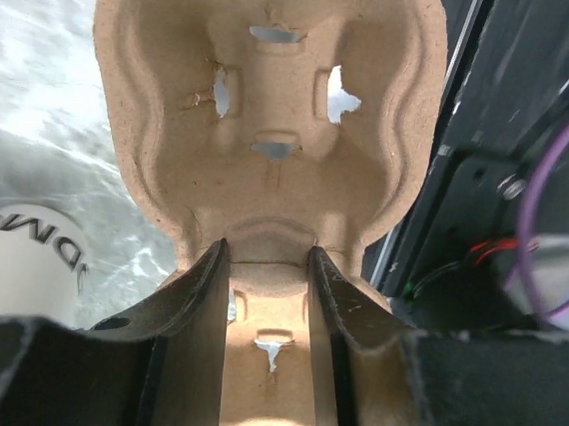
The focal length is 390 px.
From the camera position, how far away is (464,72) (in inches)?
7.96

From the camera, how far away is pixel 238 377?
200mm

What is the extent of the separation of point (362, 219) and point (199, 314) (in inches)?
2.93

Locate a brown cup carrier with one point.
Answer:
[272,98]

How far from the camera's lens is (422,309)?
25.8 cm

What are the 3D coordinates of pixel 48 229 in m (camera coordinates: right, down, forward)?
(-0.127, 0.009, 0.210)

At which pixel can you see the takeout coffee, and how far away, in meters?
[21,260], 0.184 meters

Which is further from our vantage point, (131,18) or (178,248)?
(178,248)

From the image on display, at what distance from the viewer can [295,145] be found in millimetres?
171

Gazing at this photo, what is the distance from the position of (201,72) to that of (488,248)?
20.6 cm

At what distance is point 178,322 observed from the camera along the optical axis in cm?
7.9

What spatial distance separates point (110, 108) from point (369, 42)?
0.290ft

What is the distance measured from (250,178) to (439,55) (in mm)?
83

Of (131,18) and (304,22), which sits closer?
(131,18)

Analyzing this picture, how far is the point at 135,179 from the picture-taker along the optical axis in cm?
13.6

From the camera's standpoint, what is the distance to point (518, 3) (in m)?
0.18

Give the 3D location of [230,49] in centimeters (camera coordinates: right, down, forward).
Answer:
(-2.1, -6.4, 15.2)

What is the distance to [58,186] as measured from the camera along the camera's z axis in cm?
21.9

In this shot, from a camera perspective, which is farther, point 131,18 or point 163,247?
point 163,247
